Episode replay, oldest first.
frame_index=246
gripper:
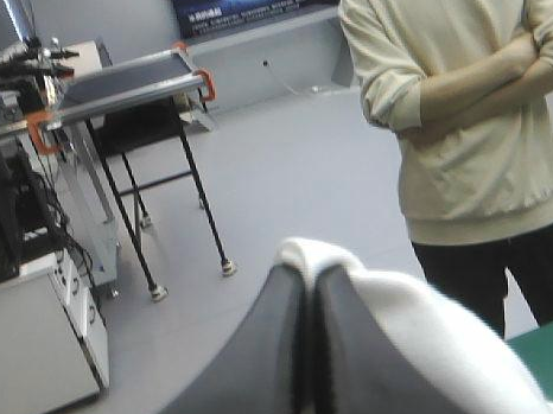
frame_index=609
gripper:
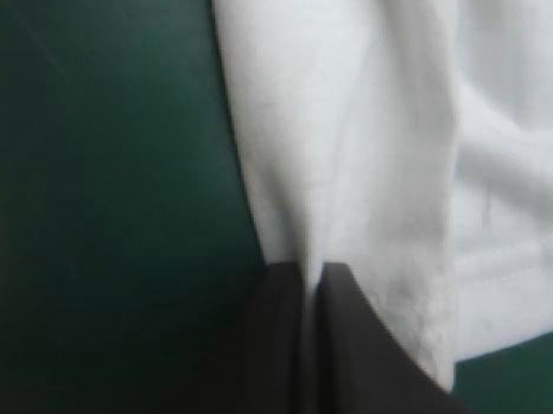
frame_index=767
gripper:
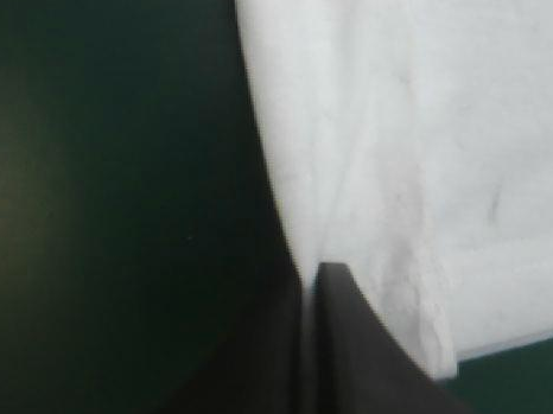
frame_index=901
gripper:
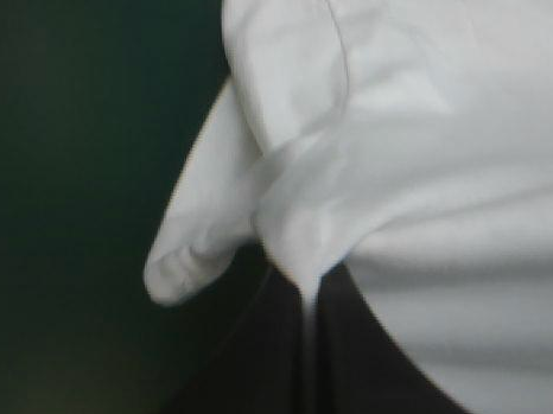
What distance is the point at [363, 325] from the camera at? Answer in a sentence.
The camera is 0.3 feet from the point at [363, 325].

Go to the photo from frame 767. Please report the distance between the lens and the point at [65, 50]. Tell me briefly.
Somewhere near 0.5 feet.

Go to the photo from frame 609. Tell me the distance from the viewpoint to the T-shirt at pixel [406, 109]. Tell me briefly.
0.4 feet from the camera.

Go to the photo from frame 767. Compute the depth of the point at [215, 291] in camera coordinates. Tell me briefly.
0.5 feet from the camera.

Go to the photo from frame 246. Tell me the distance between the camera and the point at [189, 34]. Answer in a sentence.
It's about 16.7 feet away.

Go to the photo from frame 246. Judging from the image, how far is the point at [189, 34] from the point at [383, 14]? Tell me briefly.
Best guess: 14.0 feet.

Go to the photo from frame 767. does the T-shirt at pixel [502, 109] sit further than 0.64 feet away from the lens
no

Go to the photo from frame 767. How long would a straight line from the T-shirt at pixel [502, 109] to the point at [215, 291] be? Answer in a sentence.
It comes to 0.3 feet.

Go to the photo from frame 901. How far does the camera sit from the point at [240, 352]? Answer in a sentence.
I'd say 0.3 feet.

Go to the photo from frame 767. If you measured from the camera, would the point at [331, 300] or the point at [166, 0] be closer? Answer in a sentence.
The nearer one is the point at [331, 300].

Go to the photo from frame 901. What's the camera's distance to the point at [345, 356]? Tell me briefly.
Roughly 0.3 feet.

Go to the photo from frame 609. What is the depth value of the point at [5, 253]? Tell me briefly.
About 0.4 feet.

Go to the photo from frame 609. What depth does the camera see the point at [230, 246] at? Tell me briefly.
Looks like 0.4 feet.

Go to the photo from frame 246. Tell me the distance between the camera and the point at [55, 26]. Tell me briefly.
Roughly 16.3 feet.

